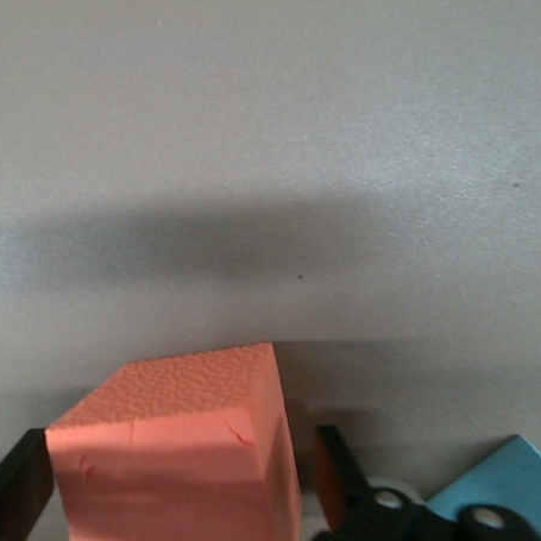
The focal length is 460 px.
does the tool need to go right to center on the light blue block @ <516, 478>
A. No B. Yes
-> B.
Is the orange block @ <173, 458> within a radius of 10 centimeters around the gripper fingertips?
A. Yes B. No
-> A.
